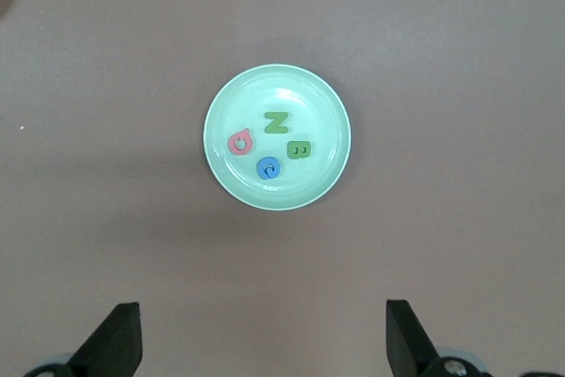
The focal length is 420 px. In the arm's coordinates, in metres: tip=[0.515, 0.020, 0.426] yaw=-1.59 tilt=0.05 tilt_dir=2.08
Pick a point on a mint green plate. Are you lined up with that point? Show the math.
Mint green plate: pixel (278, 127)
Where the gripper would land: (293, 156)
Offset right in the picture ≈ -0.021 m
Offset up in the picture ≈ 0.041 m
Picture right, in the arm's axes = (cos(yaw), sin(yaw)) = (cos(-1.59), sin(-1.59)) = (-0.019, -1.000)
Picture up, in the arm's axes = (-sin(yaw), cos(yaw)) = (1.000, -0.019)
Move = offset right × picture right + offset up × picture up = -0.021 × (-0.019, -1.000) + 0.041 × (1.000, -0.019) = (0.041, 0.020) m
Goal = tip + move = (0.515, 0.020) + (0.041, 0.020) = (0.556, 0.040) m
Length of the move = √(0.041² + 0.020²) = 0.046 m
Lined up (within 0.02 m)? 0.046 ≥ 0.02, so no
